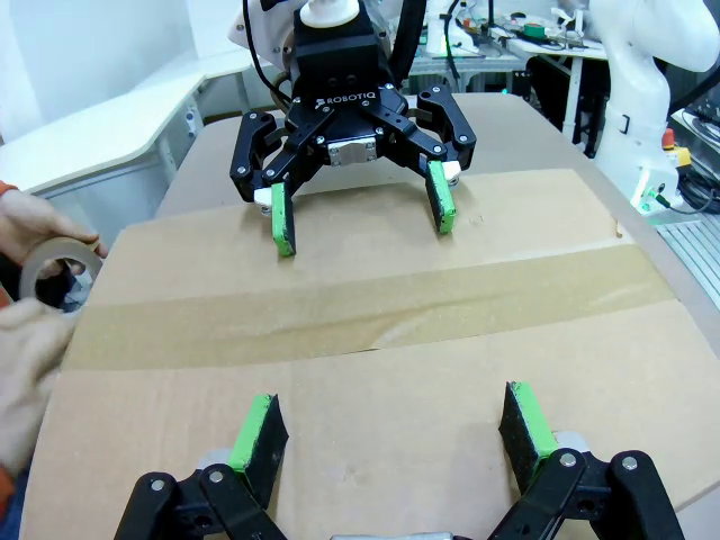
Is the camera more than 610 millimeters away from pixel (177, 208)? No.
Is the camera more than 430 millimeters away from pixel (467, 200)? No.
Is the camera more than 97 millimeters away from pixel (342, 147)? Yes.
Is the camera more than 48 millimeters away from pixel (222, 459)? Yes.
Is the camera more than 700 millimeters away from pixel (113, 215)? Yes.
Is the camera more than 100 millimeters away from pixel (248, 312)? Yes.
